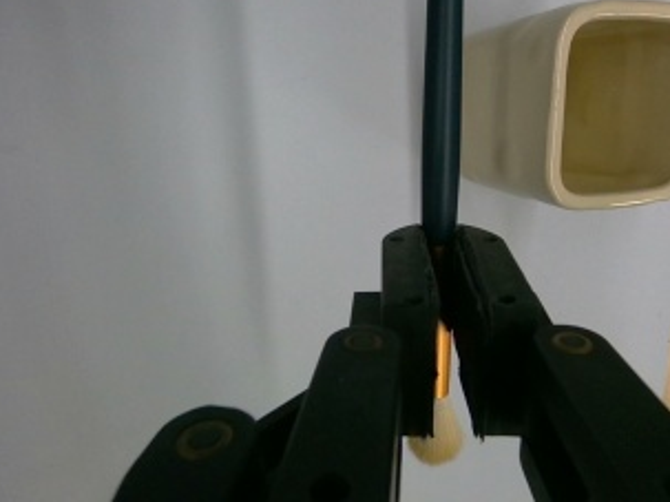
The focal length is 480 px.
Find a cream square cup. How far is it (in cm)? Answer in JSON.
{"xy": [584, 76], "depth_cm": 26.3}
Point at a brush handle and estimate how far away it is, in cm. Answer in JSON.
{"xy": [445, 109], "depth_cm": 8.3}
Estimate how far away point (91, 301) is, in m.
0.244
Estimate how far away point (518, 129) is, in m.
0.205
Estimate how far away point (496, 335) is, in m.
0.073
